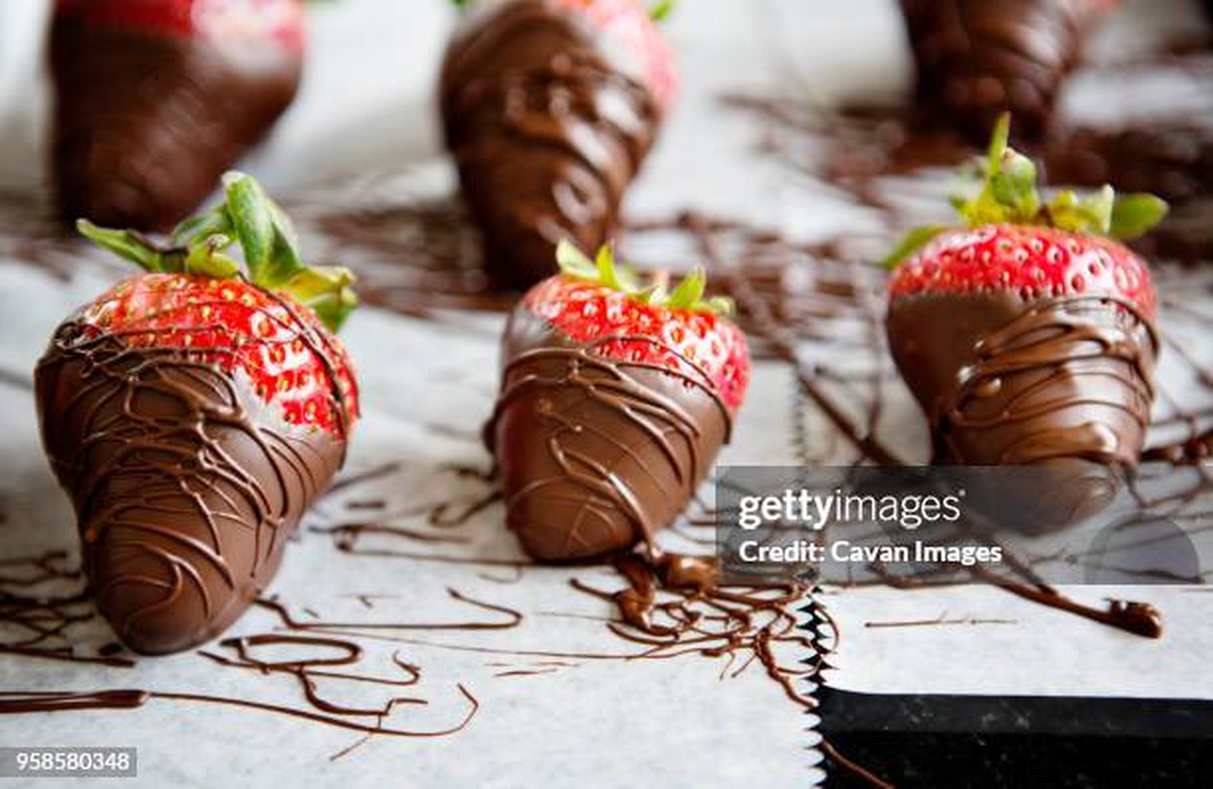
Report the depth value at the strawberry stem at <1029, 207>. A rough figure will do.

Around 26 cm

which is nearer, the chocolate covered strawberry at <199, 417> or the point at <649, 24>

The chocolate covered strawberry at <199, 417>

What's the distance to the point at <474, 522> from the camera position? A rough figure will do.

Around 27 cm

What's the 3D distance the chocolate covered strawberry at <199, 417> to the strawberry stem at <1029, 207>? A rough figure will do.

Around 11 cm

